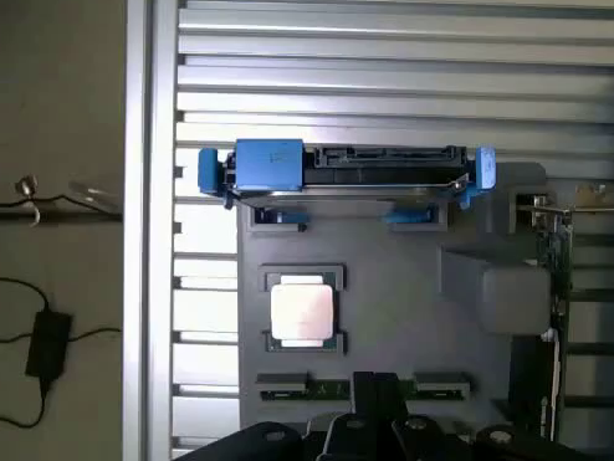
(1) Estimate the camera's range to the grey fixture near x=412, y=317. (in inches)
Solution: 13.3 in, roughly.
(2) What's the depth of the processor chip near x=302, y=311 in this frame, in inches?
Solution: It's about 13.0 in away.
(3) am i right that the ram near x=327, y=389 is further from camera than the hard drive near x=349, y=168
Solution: yes
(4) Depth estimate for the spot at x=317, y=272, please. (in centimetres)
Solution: 33.4 cm or so.
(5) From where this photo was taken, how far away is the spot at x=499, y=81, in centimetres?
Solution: Approximately 34.3 cm.
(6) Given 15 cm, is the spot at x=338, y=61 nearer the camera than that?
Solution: no
